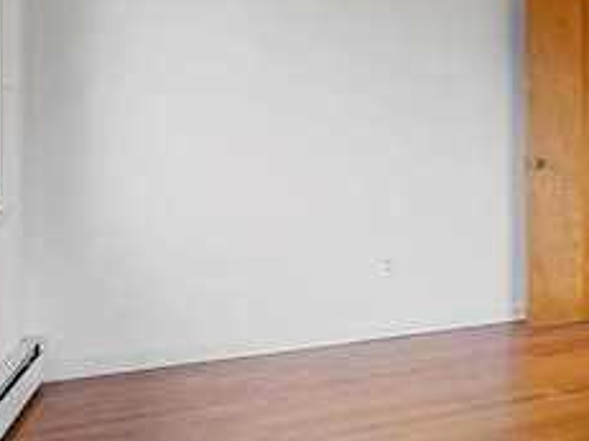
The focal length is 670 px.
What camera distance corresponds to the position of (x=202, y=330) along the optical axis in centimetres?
375

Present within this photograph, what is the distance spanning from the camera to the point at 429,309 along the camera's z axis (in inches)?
154

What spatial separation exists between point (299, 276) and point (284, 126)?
2.64ft

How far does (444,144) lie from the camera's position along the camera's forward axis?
3.84 m

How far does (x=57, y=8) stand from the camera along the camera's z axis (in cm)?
352

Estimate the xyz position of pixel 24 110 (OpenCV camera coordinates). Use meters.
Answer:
(-1.16, -0.52, 3.52)

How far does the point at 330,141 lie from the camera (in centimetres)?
374

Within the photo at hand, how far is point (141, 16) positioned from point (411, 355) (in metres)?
2.15

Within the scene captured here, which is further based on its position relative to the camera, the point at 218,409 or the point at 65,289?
the point at 65,289

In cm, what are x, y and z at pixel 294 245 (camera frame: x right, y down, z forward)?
(4, 13, 377)

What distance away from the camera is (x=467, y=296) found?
3.95m

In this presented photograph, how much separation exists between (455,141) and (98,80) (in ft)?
6.07

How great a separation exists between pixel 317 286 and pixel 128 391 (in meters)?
0.98

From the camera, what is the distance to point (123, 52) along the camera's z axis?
3.56 meters

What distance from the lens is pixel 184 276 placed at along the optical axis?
370cm

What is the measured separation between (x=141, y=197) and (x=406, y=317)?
1.53m

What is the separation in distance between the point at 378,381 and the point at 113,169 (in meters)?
1.63

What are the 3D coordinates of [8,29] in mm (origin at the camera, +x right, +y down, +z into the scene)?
(-1151, -838, 3280)

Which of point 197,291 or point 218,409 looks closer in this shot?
point 218,409

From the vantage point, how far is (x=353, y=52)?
3695 mm

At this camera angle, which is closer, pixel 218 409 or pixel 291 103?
pixel 218 409
